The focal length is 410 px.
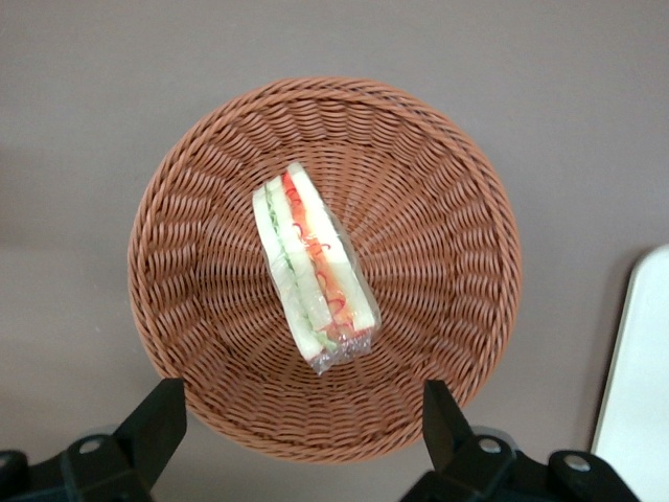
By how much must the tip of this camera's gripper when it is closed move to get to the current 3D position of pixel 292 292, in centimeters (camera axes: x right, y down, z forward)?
(-1.5, -3.1, 8.3)

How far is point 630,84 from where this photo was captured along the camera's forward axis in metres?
0.342

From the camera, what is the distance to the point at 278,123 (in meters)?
0.305

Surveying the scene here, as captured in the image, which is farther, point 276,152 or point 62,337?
point 62,337

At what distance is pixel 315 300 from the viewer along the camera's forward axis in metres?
0.237

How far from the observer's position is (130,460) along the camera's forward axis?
111 mm

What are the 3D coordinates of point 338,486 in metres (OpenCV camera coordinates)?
(0.001, 0.218, 0.382)

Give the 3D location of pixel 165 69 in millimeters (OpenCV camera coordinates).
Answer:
(-141, -154, 332)

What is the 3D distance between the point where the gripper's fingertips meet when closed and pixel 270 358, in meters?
0.195

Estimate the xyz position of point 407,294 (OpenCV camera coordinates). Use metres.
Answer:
(0.059, 0.032, 0.344)

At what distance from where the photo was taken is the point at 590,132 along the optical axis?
34.6 centimetres

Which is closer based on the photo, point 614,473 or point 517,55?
point 614,473

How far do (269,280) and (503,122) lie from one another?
0.239 meters

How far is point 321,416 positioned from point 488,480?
0.268 m

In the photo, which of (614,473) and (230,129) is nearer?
(614,473)

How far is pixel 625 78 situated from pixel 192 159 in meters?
0.361

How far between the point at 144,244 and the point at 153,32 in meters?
0.177

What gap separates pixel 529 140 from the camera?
34.6 cm

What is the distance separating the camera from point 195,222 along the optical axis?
32.9cm

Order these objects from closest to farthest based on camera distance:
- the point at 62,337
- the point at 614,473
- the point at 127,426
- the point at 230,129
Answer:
1. the point at 614,473
2. the point at 127,426
3. the point at 230,129
4. the point at 62,337

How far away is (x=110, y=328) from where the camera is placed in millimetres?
358

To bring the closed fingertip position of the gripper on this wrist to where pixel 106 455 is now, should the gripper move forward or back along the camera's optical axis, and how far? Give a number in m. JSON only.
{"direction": "back", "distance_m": 0.062}

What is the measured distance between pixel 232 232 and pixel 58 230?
153 mm

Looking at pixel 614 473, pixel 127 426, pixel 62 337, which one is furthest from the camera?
pixel 62 337

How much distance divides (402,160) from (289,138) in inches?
3.69

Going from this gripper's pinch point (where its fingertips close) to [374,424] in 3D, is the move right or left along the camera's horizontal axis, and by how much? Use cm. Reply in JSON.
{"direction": "right", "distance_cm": 4.3}

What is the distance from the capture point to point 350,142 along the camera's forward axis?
33.2 centimetres
